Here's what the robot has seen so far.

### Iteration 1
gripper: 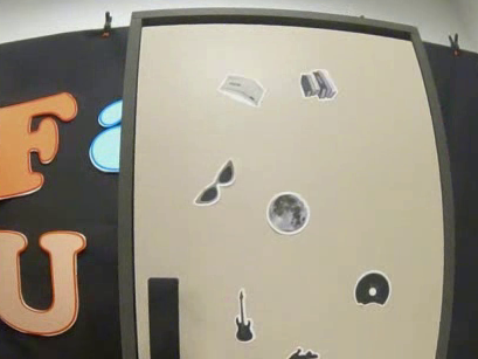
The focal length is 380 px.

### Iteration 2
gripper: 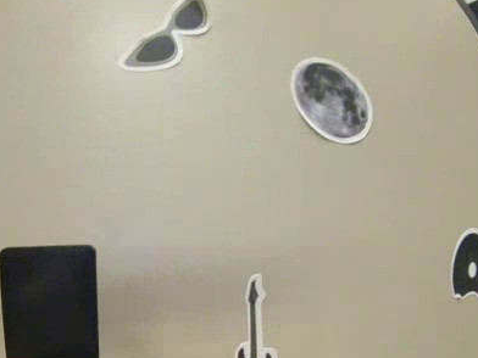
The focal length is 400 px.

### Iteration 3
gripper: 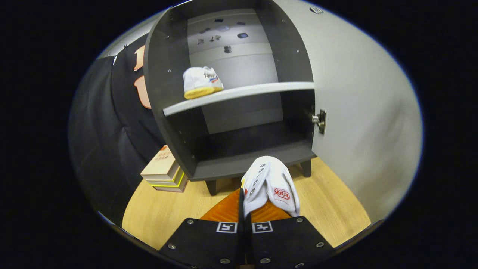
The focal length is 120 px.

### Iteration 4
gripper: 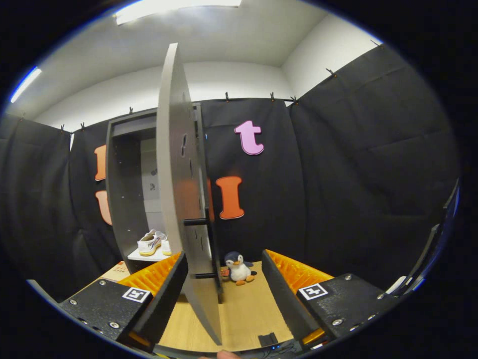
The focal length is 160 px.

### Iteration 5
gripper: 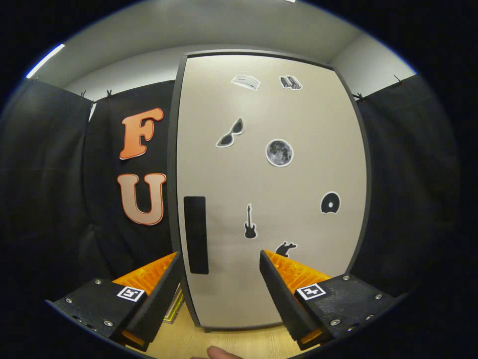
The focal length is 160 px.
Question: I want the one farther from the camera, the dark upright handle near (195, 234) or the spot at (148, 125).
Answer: The spot at (148, 125).

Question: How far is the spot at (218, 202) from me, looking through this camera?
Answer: 24.3 centimetres.

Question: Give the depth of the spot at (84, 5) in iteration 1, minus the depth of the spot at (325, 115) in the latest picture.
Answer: 93.3 centimetres.

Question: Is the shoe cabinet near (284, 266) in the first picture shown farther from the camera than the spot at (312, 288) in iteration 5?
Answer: Yep.

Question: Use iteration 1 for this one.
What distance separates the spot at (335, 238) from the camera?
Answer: 42.1 centimetres.

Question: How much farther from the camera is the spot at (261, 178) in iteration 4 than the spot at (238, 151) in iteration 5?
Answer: 75.3 centimetres.

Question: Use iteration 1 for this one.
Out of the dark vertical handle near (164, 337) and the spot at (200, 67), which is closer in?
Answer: The dark vertical handle near (164, 337).

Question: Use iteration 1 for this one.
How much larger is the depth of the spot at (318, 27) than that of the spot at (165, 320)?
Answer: 8.1 centimetres.

